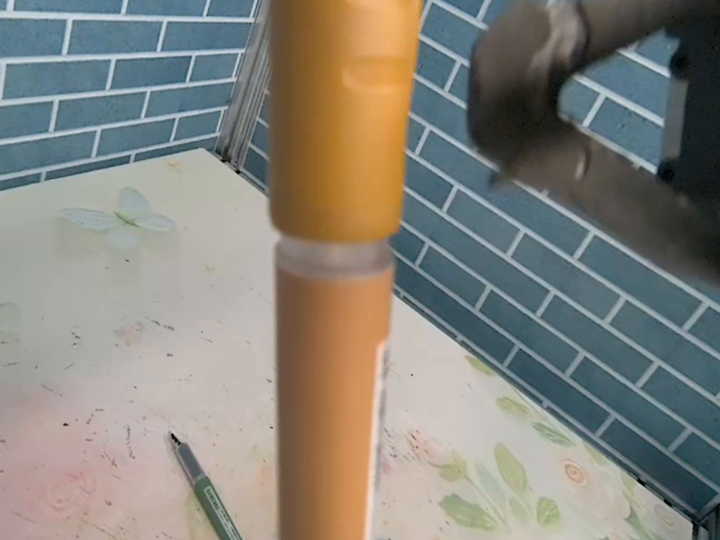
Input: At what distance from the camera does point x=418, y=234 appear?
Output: 799 mm.
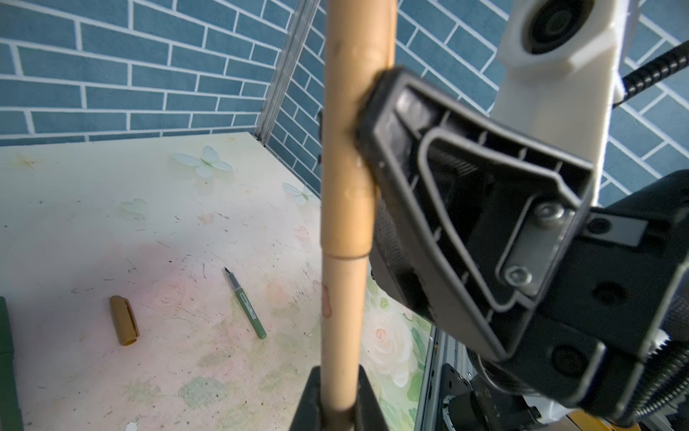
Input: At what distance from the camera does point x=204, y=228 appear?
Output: 425 mm.
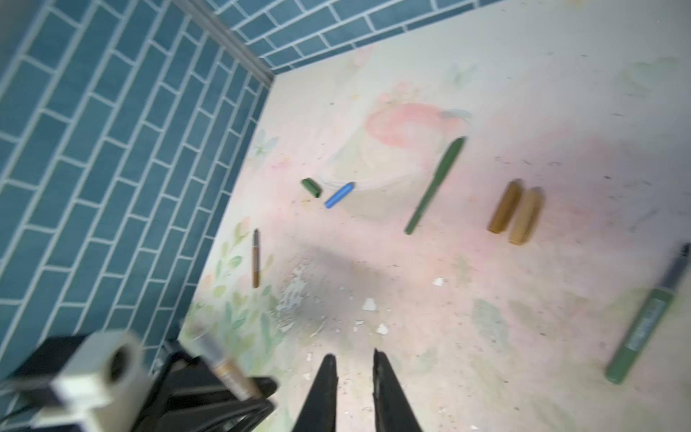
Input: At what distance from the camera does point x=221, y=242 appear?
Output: 610 mm.
